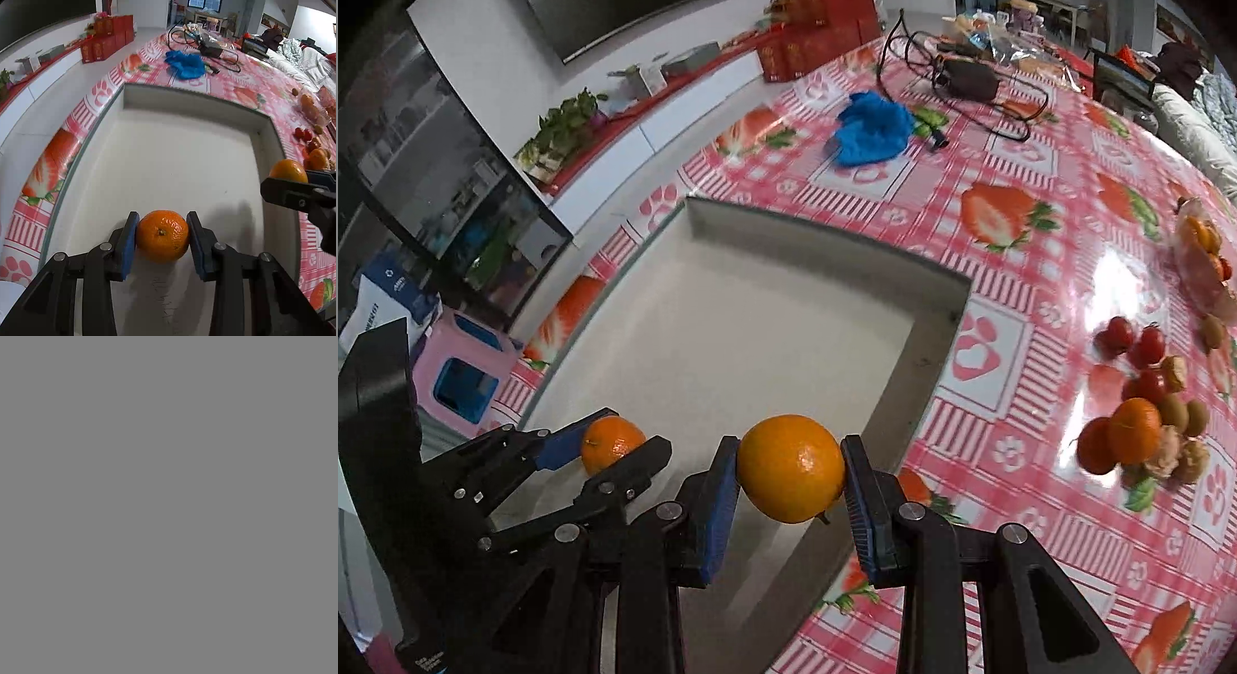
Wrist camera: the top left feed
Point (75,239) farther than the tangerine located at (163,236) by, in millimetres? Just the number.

23

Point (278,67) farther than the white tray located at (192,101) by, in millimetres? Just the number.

1097

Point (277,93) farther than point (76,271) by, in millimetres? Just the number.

266

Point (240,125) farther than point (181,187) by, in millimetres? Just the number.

54

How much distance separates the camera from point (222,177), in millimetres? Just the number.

160

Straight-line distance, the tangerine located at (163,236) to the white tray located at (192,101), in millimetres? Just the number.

168

